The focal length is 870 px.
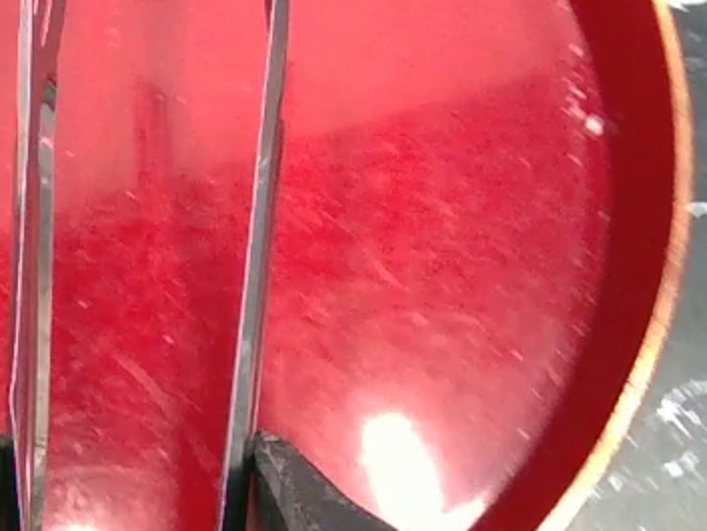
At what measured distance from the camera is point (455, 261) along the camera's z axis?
0.240 m

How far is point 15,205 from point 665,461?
0.185m

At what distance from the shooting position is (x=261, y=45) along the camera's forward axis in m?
0.251

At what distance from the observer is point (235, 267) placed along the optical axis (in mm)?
236

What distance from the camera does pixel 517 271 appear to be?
24.0cm

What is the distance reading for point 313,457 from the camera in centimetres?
22.4

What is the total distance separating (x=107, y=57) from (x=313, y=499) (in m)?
0.180

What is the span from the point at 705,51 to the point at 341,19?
0.097 metres

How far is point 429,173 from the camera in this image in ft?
0.804

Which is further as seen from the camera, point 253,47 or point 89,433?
point 253,47

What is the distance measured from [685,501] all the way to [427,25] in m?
0.142

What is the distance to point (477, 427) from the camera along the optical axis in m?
0.229

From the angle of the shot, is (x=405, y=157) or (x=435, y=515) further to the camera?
(x=405, y=157)

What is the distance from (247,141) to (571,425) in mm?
112

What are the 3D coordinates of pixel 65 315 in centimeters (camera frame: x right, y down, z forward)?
(-7.9, 1.3, 23.0)

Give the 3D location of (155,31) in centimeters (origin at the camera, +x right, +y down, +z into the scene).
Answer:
(-5.8, -6.8, 25.2)

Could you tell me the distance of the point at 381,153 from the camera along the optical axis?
0.807 ft

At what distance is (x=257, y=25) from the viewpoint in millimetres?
253

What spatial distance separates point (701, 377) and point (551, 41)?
0.097m

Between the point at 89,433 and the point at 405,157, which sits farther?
the point at 405,157

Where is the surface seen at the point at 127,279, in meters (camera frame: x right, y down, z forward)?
(-0.062, 0.004, 0.233)
